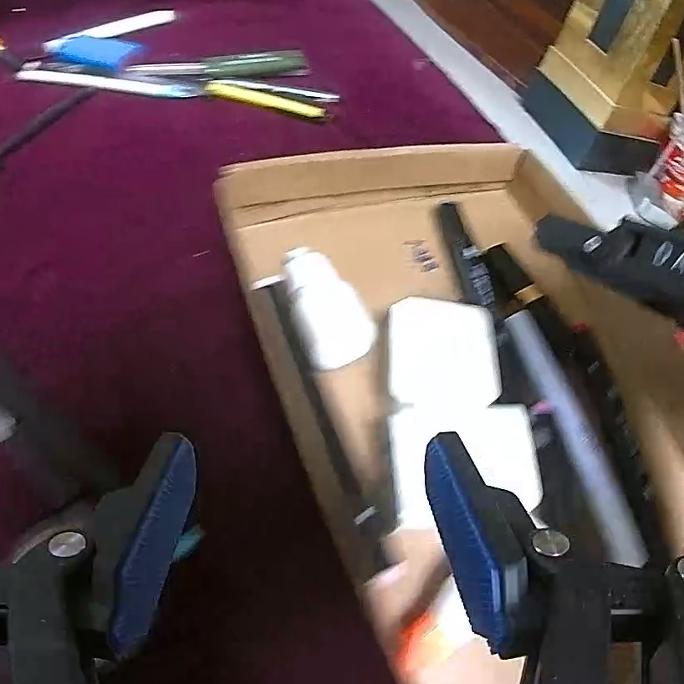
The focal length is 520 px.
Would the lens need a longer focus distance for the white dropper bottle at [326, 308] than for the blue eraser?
no
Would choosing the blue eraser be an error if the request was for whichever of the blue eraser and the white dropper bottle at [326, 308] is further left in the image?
no
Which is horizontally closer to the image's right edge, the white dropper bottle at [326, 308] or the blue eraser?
the white dropper bottle
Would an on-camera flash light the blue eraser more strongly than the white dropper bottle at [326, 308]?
no
